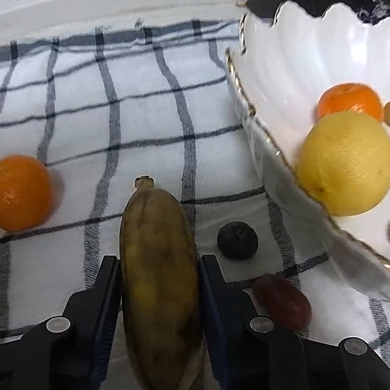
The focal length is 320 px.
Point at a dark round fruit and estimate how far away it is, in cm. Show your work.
Position in the image: (237, 240)
Edge pixels: (216, 241), (258, 241)
Apparent size = 258 − 216 = 42 px
True size ≈ 2.2 cm
Distance = focal length × true size ÷ apparent size = 320 × 2.2 ÷ 42 = 16.8 cm
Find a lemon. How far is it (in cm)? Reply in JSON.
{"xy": [347, 164], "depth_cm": 13.1}
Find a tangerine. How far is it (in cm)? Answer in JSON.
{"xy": [350, 99], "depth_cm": 17.4}
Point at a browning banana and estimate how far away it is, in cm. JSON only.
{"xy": [160, 290], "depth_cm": 9.9}
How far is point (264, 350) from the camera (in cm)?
6.8
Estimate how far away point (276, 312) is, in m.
0.13
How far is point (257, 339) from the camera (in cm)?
7.0
